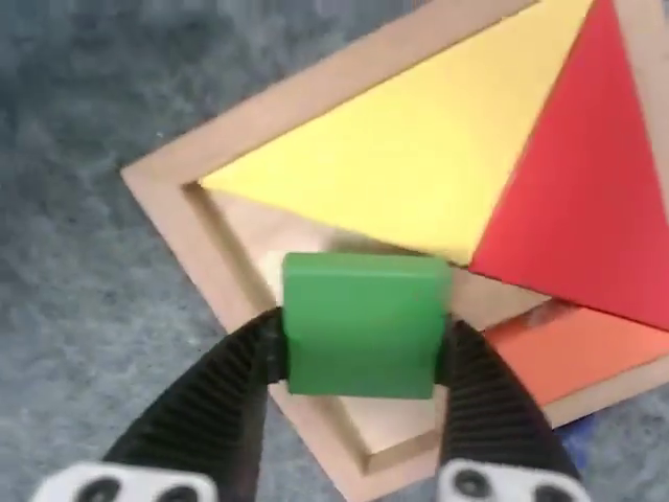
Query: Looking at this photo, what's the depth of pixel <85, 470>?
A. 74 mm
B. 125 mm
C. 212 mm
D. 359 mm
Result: A
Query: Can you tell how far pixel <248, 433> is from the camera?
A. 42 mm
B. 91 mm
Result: B
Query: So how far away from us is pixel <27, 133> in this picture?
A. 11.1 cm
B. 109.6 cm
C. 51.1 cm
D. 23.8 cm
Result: A
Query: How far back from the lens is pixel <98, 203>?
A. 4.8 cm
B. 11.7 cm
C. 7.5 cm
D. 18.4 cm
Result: B
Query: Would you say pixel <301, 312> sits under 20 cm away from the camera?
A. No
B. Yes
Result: B
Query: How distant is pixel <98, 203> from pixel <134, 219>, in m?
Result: 0.009 m
